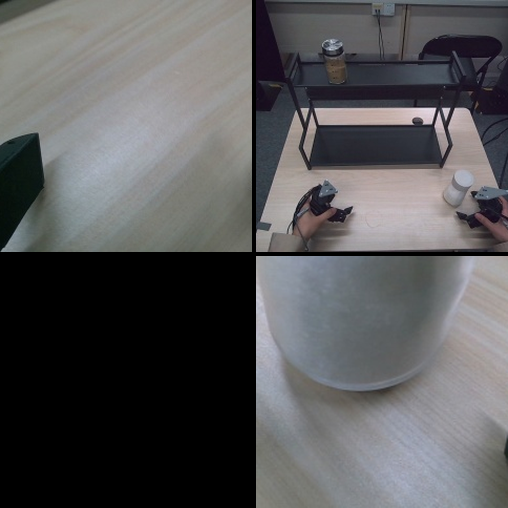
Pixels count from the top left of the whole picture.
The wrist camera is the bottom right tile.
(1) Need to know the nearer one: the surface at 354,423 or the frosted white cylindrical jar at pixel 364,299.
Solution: The frosted white cylindrical jar at pixel 364,299 is closer to the camera.
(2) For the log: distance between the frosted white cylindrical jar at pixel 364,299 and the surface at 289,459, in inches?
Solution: About 3.1 in, straight-line.
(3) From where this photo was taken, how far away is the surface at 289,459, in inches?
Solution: Its depth is about 4.9 in.
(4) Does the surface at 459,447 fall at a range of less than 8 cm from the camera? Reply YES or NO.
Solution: NO
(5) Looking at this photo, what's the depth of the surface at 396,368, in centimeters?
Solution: Looks like 13.1 cm.
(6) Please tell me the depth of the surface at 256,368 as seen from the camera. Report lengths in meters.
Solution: Around 0.142 m.
